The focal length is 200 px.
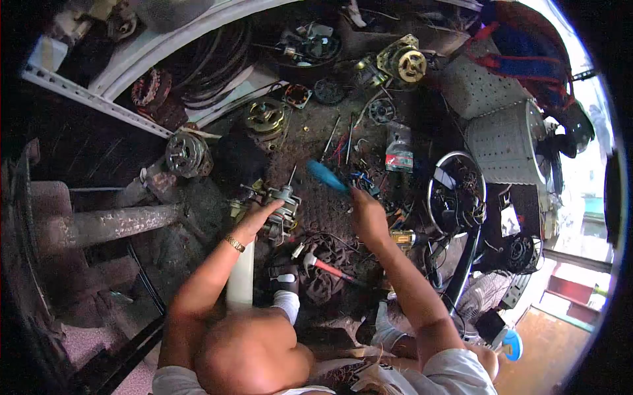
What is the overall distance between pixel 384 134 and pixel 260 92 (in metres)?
0.420

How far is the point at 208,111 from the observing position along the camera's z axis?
50.4cm

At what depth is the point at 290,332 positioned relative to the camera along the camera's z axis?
0.255 meters

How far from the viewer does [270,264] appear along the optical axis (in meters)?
0.582

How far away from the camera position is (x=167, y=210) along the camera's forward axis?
44.4 cm

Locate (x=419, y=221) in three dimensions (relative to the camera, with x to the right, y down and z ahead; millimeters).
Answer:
(388, 81, 638)

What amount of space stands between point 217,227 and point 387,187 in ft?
1.835

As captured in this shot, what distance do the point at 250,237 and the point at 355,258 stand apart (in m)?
0.363

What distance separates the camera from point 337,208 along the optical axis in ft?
2.016

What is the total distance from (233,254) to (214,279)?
0.067 metres

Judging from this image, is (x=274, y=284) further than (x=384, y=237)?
Yes

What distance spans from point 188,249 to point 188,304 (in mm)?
357

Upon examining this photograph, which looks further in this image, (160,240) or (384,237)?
(160,240)

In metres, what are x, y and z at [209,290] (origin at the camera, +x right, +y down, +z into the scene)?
(-0.191, 0.179, 0.329)

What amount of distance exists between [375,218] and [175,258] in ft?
2.139

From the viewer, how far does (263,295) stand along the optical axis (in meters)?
0.553

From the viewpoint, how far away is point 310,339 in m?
0.618

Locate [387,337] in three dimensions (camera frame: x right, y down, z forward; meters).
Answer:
(0.226, 0.403, 0.456)

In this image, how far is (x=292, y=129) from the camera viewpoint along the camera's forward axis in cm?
61.1

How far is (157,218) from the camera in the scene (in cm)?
39.6
